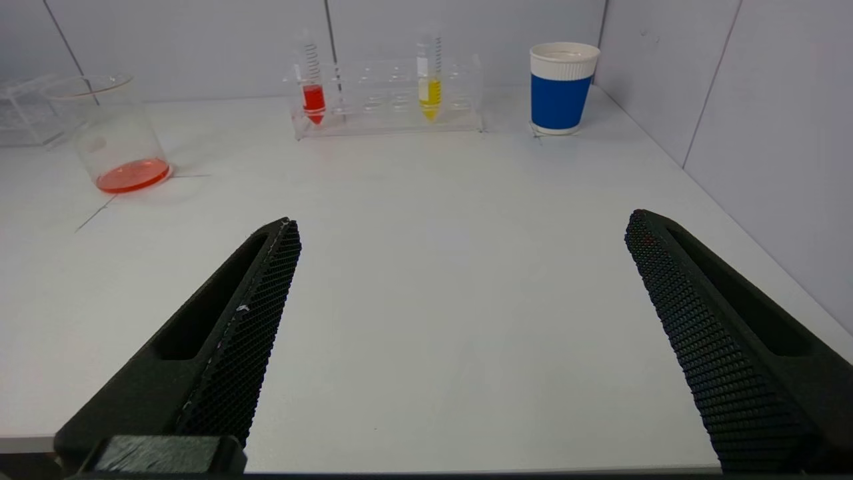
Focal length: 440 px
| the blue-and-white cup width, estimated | 2.5 inches |
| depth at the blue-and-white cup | 19.3 inches |
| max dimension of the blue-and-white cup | 4.4 inches |
